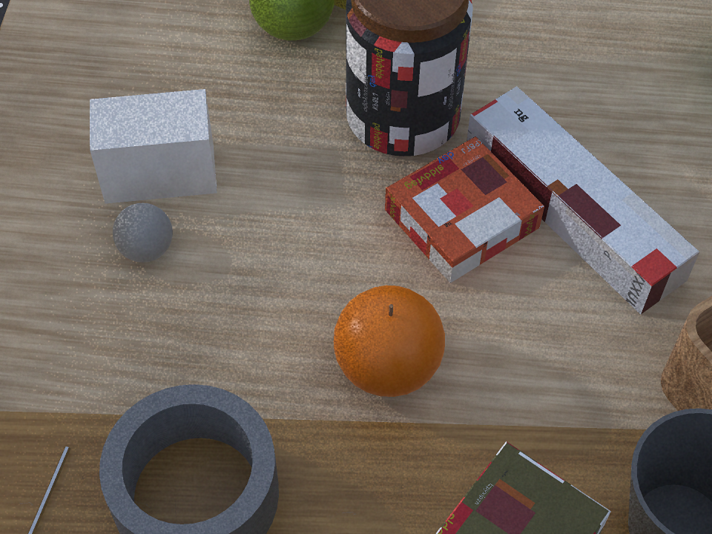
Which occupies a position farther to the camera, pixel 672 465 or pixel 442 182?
pixel 442 182

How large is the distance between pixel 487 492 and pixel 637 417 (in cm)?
22.6

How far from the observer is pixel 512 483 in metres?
0.59

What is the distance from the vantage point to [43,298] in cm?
83.1

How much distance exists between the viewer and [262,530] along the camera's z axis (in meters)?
0.73

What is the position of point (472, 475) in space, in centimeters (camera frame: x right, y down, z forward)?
(7.3, 13.0, 76.1)

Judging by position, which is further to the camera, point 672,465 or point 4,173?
point 4,173

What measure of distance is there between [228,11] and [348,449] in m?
0.40

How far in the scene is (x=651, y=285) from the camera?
2.609ft

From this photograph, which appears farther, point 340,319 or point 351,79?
point 351,79

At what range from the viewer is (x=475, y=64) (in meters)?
0.95

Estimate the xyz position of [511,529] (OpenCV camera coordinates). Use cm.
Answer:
(7.4, 12.5, 58.1)

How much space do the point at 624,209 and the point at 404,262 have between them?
0.15m

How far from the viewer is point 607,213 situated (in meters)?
0.83

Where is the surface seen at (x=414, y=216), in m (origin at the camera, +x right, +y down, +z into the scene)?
(0.040, -0.035, 0.836)

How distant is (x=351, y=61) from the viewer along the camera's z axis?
0.84m

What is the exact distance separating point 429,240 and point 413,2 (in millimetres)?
159

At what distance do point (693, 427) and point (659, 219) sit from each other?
0.17 m

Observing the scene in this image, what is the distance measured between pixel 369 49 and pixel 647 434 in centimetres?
31.0

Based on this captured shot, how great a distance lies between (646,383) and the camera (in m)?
0.80

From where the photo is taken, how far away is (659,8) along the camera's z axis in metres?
0.98
